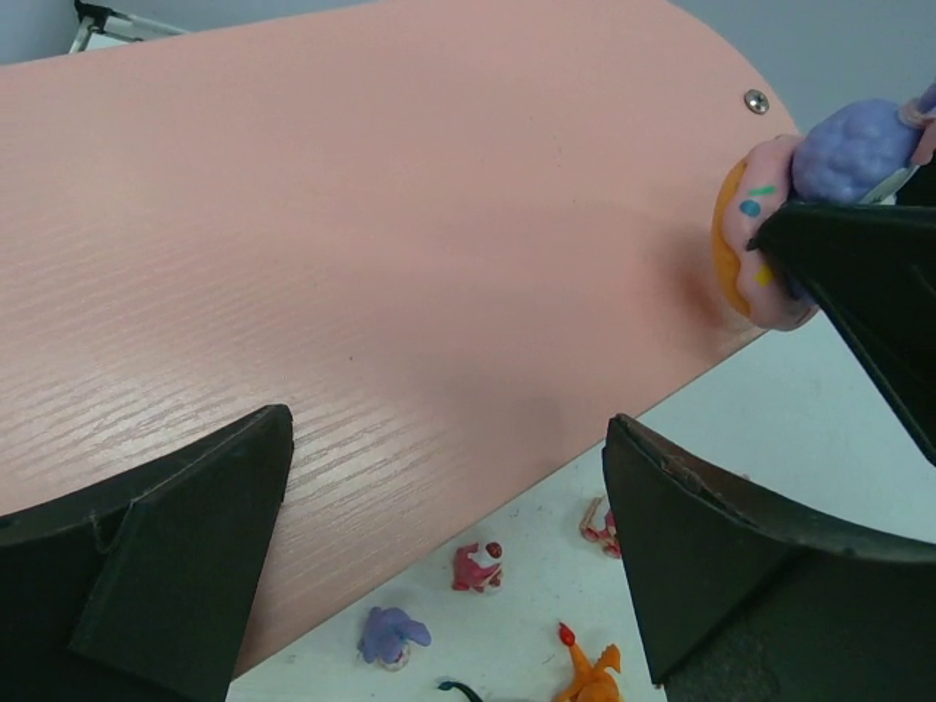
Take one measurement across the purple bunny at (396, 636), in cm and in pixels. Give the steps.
Physical span ≈ 4.3 cm
Endpoints: (387, 667), (404, 611)
Span in the image = √((404 − 387)² + (667 − 611)²) = 59 px
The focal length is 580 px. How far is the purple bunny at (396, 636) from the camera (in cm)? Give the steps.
Depth = focal length × physical span ÷ span in the image = 580 × 4.3 ÷ 59 = 42.3 cm
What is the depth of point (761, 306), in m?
0.17
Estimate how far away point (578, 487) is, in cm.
56.3
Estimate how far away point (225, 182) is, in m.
0.17
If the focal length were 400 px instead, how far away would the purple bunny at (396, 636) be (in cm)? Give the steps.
Depth = focal length × physical span ÷ span in the image = 400 × 4.3 ÷ 59 = 29.2 cm
